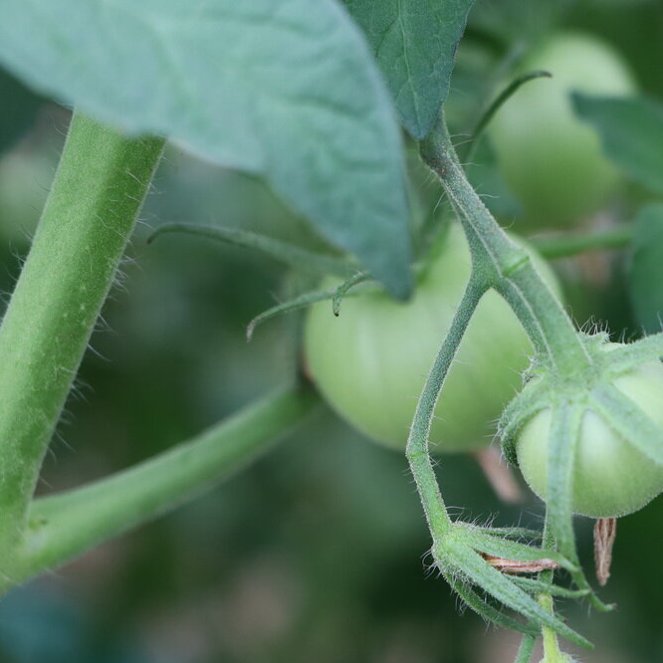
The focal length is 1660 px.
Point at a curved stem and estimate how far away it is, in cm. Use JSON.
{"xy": [155, 482], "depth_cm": 32.1}
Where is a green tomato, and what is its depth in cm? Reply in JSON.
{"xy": [407, 348], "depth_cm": 30.8}
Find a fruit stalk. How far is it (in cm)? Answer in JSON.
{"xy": [505, 261], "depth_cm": 25.1}
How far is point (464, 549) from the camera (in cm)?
25.3
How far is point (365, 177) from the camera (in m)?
0.218
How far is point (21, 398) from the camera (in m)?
0.280
